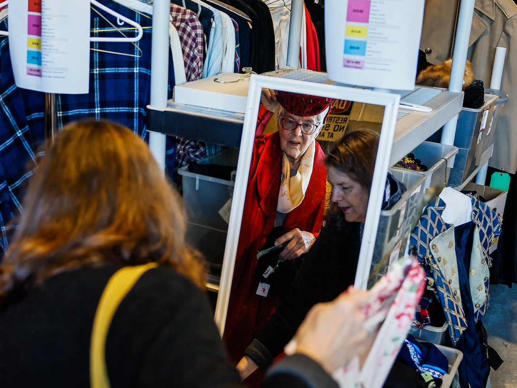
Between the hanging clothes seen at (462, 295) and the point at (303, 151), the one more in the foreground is the point at (303, 151).
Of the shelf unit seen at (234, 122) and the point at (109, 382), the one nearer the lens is the point at (109, 382).
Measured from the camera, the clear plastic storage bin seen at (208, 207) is 10.8 feet away.
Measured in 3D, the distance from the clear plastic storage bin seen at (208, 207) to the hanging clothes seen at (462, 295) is 3.9 feet.
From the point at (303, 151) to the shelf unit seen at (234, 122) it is 0.8 feet.
